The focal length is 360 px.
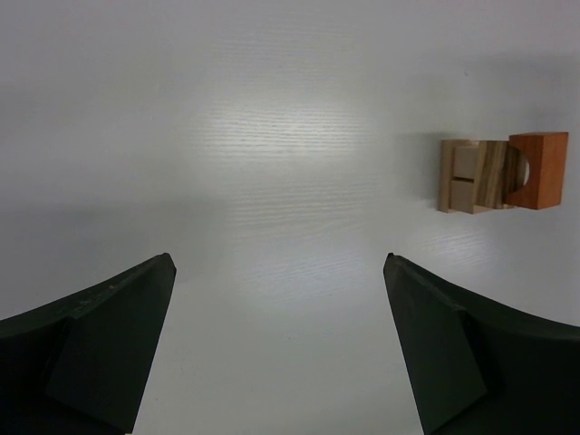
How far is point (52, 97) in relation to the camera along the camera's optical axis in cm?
23.3

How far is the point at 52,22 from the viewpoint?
0.225m

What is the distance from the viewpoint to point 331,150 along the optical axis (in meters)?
0.317

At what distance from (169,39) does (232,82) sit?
0.173ft

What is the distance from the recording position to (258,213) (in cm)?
30.4

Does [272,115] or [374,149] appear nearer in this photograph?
[272,115]

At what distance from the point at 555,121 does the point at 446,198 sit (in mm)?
187

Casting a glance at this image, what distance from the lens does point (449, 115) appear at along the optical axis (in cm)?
35.8

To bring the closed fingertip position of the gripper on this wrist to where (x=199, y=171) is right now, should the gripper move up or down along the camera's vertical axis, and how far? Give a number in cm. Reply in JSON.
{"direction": "up", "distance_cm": 5.5}

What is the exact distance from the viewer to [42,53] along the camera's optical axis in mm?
227

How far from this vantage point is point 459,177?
357 millimetres

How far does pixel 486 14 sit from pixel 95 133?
0.374 m

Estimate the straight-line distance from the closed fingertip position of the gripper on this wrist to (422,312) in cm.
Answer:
6.4

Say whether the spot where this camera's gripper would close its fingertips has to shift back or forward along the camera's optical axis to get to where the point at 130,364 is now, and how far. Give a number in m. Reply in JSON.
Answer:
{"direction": "back", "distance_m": 0.040}

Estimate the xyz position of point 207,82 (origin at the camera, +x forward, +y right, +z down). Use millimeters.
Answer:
(267, -65, -102)

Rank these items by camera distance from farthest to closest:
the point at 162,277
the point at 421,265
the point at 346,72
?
the point at 421,265 > the point at 346,72 > the point at 162,277

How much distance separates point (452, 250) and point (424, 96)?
0.173 meters

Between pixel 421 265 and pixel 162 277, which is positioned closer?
pixel 162 277

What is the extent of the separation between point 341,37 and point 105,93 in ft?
0.627

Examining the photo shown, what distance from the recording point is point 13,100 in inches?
8.90

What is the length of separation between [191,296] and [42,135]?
0.160 metres

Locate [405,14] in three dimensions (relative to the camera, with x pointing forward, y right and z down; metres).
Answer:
(0.316, 0.101, -0.183)

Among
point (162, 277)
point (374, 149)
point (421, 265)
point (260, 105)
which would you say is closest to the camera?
point (162, 277)

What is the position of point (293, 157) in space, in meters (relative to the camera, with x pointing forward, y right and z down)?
(0.305, 0.000, -0.052)

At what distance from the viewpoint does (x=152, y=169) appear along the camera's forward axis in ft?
0.872

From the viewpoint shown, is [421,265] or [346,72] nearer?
[346,72]

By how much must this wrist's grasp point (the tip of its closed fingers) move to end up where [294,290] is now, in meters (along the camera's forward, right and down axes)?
(0.184, 0.008, 0.050)
